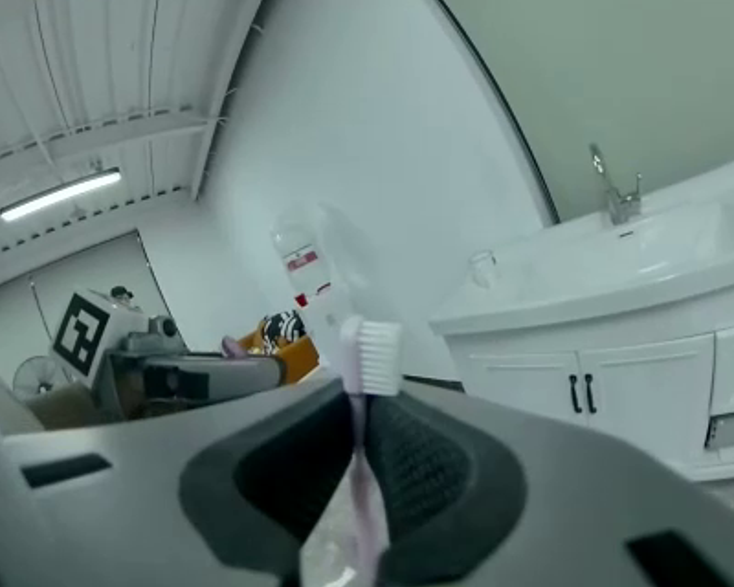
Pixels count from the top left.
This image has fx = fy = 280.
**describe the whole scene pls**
A wrist or gripper camera view, tilted, of a room with white walls and a ribbed white ceiling with a tube light. A toothbrush is held upright between dark jaws in the foreground, with a white sink and vanity on the right. On the left there's another device with a black-and-white square marker, plus a fan and some orange furniture further back.

**What is the distance between the camera and the pink toothbrush near [371, 360]? Give it in cm.**
9.6

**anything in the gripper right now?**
Yes, it's holding a pale pink toothbrush with white bristles.

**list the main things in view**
toothbrush, gripper jaws, sink, faucet, clear cup, white cabinet, water dispenser, fan, ceiling light, black-and-white marker

